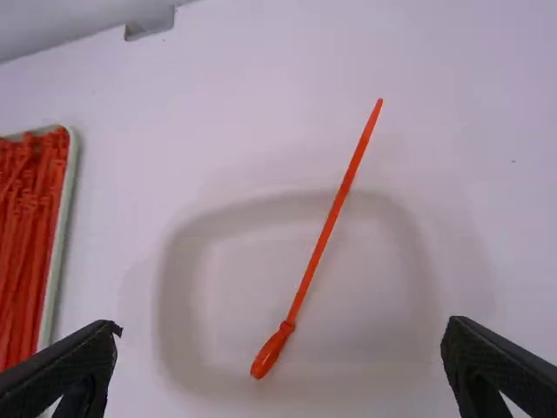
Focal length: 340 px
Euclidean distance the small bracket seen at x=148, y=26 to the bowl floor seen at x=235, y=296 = 33.8 centimeters
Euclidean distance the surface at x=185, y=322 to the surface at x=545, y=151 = 29.0 centimeters
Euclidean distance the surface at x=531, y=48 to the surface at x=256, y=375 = 32.4 centimeters
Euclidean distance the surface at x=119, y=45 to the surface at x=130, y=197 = 20.3 centimeters
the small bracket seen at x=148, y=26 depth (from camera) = 40.0 centimeters
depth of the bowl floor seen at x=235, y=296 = 26.3 centimeters
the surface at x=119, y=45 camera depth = 39.8 centimeters
